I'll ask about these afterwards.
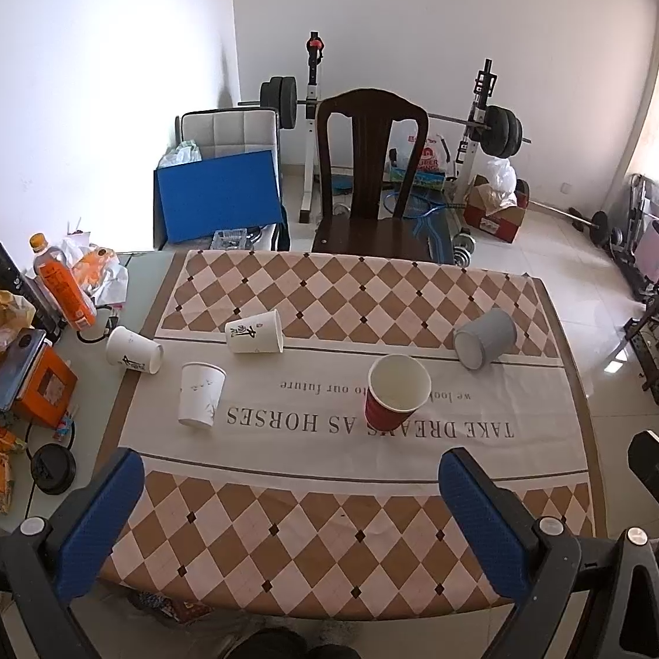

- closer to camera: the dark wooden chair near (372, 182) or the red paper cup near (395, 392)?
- The red paper cup.
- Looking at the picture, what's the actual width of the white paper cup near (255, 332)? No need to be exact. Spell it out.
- Six centimetres.
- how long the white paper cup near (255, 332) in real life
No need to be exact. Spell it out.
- Ten centimetres.
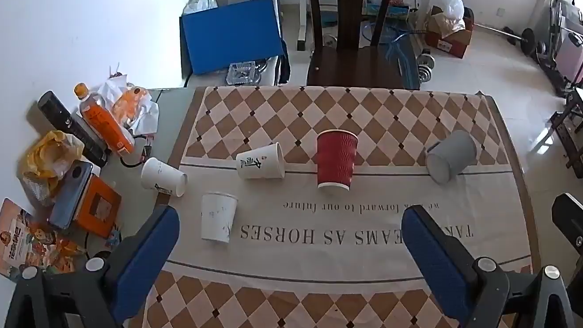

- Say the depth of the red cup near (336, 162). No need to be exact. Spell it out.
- Fifty-one centimetres.
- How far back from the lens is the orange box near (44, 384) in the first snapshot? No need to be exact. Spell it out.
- Fifty centimetres.
